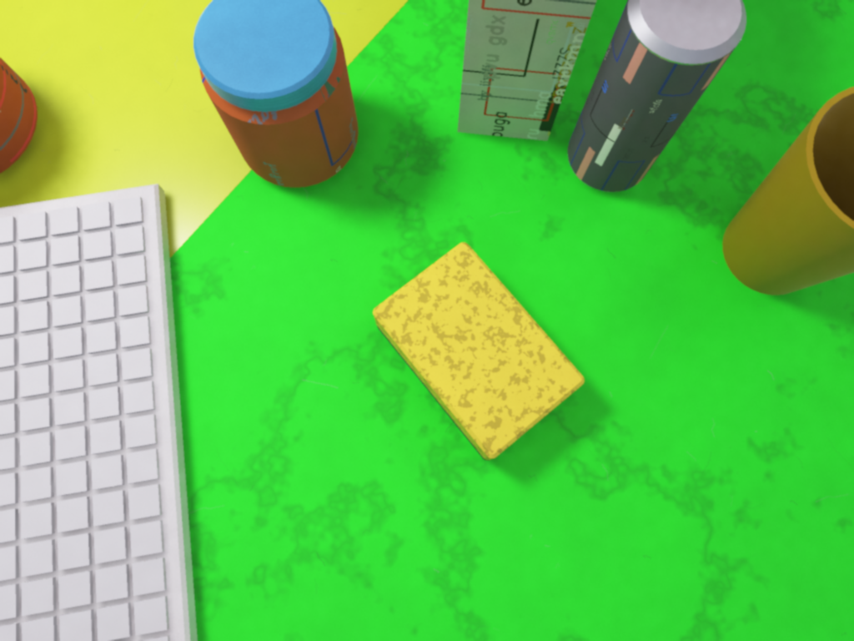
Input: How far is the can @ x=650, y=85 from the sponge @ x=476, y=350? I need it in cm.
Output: 15.6
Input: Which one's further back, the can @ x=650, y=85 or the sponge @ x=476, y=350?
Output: sponge
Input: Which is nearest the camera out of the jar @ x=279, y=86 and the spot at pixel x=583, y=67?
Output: jar @ x=279, y=86
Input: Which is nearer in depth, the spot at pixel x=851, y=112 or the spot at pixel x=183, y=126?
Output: spot at pixel x=851, y=112
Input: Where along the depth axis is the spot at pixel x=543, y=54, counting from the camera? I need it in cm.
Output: 33.3
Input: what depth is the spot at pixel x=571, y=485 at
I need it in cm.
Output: 35.9
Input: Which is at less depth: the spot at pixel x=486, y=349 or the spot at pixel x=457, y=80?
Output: spot at pixel x=486, y=349
